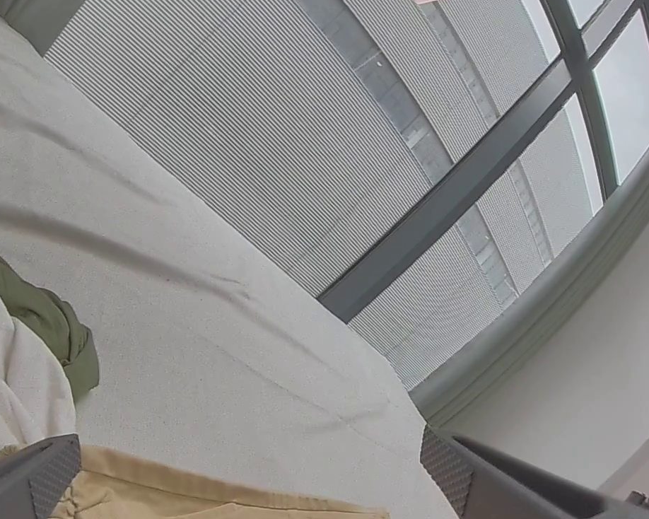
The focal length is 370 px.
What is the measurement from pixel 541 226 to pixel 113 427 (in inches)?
75.83

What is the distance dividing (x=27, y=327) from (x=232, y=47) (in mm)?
1058

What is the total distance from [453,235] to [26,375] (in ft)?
5.01

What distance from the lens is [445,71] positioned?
128.9 centimetres

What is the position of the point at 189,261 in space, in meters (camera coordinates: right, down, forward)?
(-0.209, 0.003, 0.543)

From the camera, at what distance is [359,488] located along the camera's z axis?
455 mm

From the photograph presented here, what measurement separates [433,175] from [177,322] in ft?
4.33

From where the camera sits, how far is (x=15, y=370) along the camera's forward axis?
0.14m

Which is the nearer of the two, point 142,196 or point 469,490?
point 469,490

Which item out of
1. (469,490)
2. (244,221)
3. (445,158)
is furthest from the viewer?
(445,158)

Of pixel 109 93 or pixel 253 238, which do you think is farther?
pixel 253 238

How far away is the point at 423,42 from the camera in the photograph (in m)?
1.20

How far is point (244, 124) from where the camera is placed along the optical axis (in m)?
1.09

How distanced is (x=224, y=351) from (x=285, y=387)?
0.12m

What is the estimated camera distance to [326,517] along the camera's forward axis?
1.125ft

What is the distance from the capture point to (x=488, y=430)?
182.4 centimetres

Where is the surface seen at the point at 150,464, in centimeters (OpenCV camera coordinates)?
(-10.1, 12.8, 18.9)

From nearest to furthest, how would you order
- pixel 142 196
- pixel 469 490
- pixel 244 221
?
pixel 469 490 < pixel 142 196 < pixel 244 221

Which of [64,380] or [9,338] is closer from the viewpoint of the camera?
[9,338]

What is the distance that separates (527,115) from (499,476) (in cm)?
170.2

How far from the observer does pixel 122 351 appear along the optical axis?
0.899 ft

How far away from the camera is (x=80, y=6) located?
671 mm

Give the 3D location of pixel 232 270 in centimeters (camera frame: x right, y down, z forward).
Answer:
(-18.0, 2.2, 71.0)
